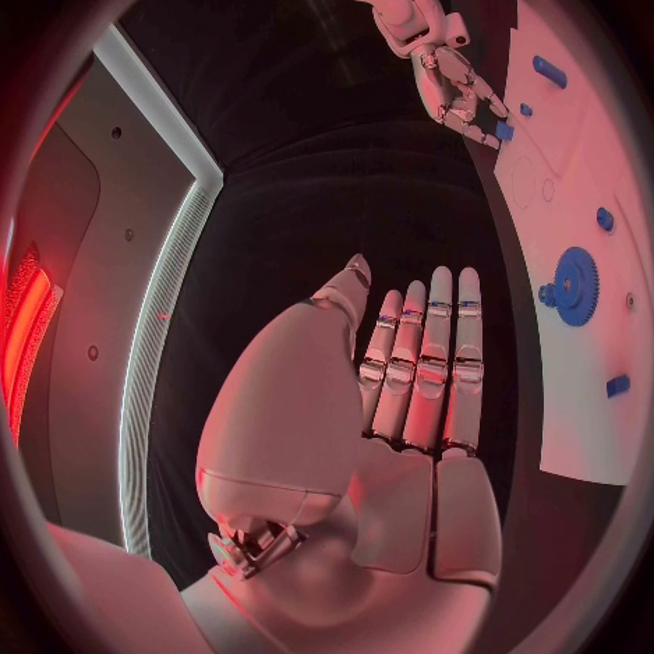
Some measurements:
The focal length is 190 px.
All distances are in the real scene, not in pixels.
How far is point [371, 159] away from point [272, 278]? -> distance from point [371, 159] to point [272, 278] is roughly 57 cm
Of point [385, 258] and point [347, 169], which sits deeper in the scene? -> Comparing point [385, 258] with point [347, 169], the object at greater depth is point [347, 169].
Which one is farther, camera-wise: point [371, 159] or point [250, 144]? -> Between point [371, 159] and point [250, 144], the one lying at greater depth is point [250, 144].
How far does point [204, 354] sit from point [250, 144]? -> A string stretched from point [250, 144] to point [204, 354] would measure 110 cm.
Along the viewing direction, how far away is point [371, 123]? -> Along the camera's viewing axis, point [371, 123] is 72 cm out.
